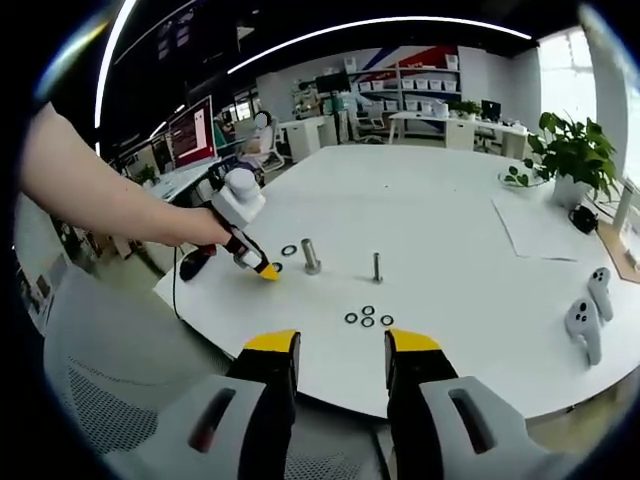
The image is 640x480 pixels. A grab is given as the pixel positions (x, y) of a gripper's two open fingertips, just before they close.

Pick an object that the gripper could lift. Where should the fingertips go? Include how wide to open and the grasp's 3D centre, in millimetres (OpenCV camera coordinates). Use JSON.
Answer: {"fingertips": [[295, 252], [324, 258]], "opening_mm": 61, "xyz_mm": [-45, 28, 374]}

